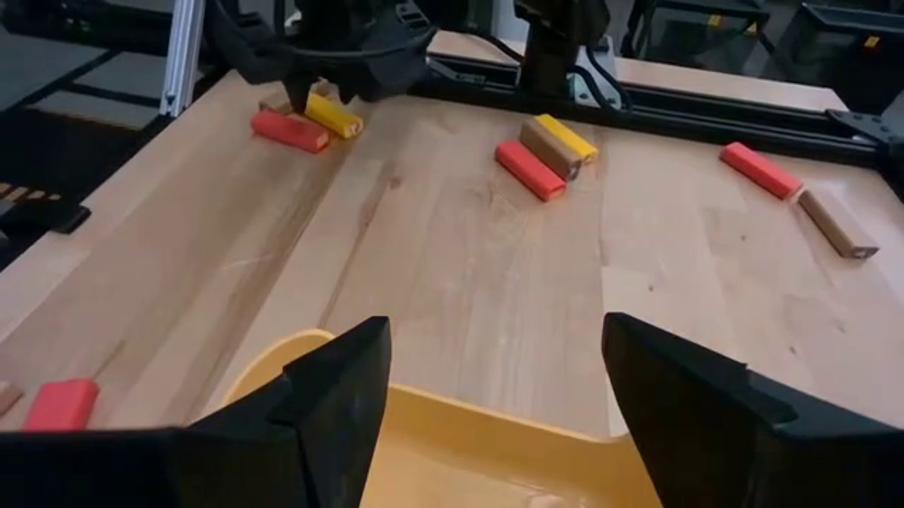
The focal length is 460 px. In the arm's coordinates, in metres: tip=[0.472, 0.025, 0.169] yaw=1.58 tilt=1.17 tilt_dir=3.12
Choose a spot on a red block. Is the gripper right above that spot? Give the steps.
Red block: pixel (519, 161)
Where the gripper would land: below the picture
Offset right in the picture: about 0.056 m
Offset up in the picture: about 0.294 m
Picture right, in the arm's axes = (cos(yaw), sin(yaw)) = (cos(1.58), sin(1.58)) = (-0.009, 1.000)
Picture up, in the arm's axes = (-sin(yaw), cos(yaw)) = (-1.000, -0.009)
Move = offset right * picture right + offset up * picture up = 0.056 * (-0.009, 1.000) + 0.294 * (-1.000, -0.009) = (-0.295, 0.053) m
New position = tip + move = (0.472, 0.025) + (-0.295, 0.053) = (0.177, 0.078) m
Length of the move = sqrt((-0.295)^2 + 0.053^2) = 0.300 m
Lined up (within 0.02 m)? 0.300 >= 0.02, so no
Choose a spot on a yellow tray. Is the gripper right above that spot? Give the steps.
Yellow tray: pixel (462, 456)
Where the gripper would land: below the picture
Offset right in the picture: about 0.002 m
Offset up in the picture: about 0.034 m
Picture right, in the arm's axes = (cos(yaw), sin(yaw)) = (cos(1.58), sin(1.58)) = (-0.009, 1.000)
Picture up, in the arm's axes = (-sin(yaw), cos(yaw)) = (-1.000, -0.009)
Move = offset right * picture right + offset up * picture up = 0.002 * (-0.009, 1.000) + 0.034 * (-1.000, -0.009) = (-0.034, 0.002) m
New position = tip + move = (0.472, 0.025) + (-0.034, 0.002) = (0.438, 0.027) m
Length of the move = sqrt((-0.034)^2 + 0.002^2) = 0.034 m
Lined up (within 0.02 m)? 0.034 >= 0.02, so no
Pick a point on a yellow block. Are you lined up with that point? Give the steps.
Yellow block: pixel (325, 112)
Where the gripper would land: below the picture
Offset right in the picture: about -0.130 m
Offset up in the picture: about 0.350 m
Picture right, in the arm's axes = (cos(yaw), sin(yaw)) = (cos(1.58), sin(1.58)) = (-0.009, 1.000)
Picture up, in the arm's axes = (-sin(yaw), cos(yaw)) = (-1.000, -0.009)
Move = offset right * picture right + offset up * picture up = -0.130 * (-0.009, 1.000) + 0.350 * (-1.000, -0.009) = (-0.349, -0.133) m
New position = tip + move = (0.472, 0.025) + (-0.349, -0.133) = (0.123, -0.108) m
Length of the move = sqrt((-0.349)^2 + (-0.133)^2) = 0.373 m
Lined up (within 0.02 m)? 0.373 >= 0.02, so no
